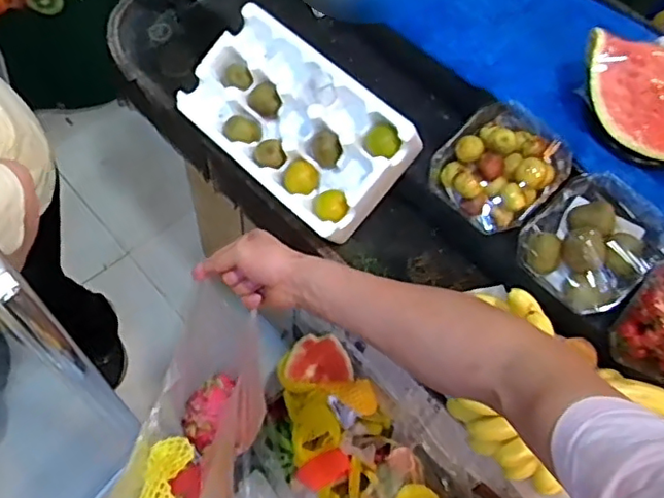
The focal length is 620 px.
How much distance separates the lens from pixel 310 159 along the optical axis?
0.89 meters

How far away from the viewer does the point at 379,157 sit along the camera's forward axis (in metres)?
0.83

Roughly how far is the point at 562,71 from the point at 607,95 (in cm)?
11.2

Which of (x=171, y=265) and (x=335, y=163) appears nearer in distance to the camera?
(x=335, y=163)

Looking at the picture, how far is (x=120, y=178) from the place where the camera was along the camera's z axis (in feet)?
6.23

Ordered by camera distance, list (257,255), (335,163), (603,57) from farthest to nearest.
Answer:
(335,163) > (603,57) > (257,255)

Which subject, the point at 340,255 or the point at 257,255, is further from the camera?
the point at 340,255

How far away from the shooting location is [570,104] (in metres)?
0.83

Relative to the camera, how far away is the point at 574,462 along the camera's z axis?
406 millimetres

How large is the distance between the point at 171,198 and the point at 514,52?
1.34 m

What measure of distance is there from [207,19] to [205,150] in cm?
23.1

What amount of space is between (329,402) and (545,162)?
748 mm

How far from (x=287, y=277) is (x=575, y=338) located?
14.55 inches

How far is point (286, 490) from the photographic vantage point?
126.1 cm

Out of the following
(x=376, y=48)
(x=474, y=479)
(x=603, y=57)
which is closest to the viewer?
(x=603, y=57)

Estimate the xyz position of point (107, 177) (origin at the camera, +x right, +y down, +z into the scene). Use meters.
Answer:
(-0.685, -0.218, 1.877)

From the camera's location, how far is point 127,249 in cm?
186.2

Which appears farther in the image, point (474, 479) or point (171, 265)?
point (171, 265)

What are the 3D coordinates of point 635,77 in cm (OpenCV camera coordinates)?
(35.6, -20.1, 74.1)

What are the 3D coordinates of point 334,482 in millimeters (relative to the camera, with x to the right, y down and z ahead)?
(4, 476, 1271)

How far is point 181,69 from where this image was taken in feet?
3.37

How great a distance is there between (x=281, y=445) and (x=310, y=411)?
94 mm

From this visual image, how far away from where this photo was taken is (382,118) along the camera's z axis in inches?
32.65
